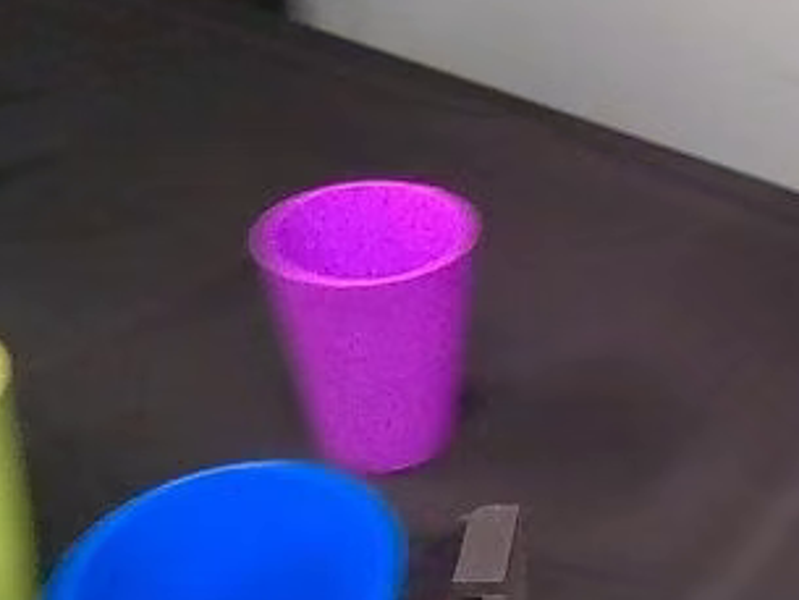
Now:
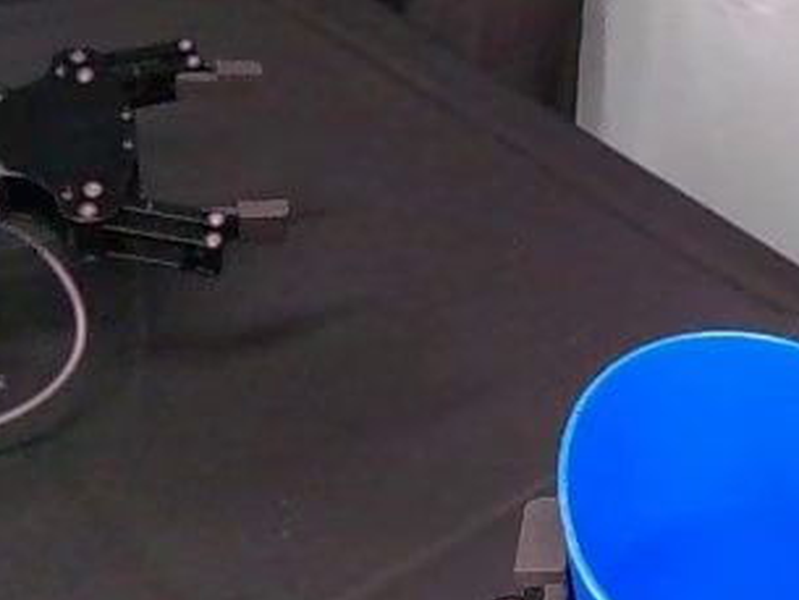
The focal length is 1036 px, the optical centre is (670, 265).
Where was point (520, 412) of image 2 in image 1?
[231, 208]
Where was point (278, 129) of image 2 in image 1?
out of view
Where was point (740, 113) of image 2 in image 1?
[457, 25]
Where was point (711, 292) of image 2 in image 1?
[412, 113]
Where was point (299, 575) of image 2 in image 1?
[20, 337]
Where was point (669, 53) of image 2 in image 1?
out of view
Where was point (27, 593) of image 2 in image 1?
out of view
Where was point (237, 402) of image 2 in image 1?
out of view
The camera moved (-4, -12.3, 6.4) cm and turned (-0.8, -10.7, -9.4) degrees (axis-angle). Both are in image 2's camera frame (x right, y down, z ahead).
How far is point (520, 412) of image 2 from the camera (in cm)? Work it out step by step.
In image 1: (231, 208)
Lens distortion: small
Corrected for the turn = (231, 208) rotated by (0.8, 10.7, 9.4) degrees = (459, 145)
Disparity in y = 145 - 412 = -267 px
Pixels from centre = 145 - 265 = -120 px
Depth = (focal length × move down - pixels from centre × move ahead) / disparity = (1036 × (-12.3) - (-120) × 6.4) / (-267) = (-12742.8 - (-768)) / (-267) = -11974.8 / (-267) = 44.8 cm
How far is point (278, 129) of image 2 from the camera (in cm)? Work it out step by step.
In image 1: out of view, so can't triangulate
Depth by eye ≈ 63.0 cm
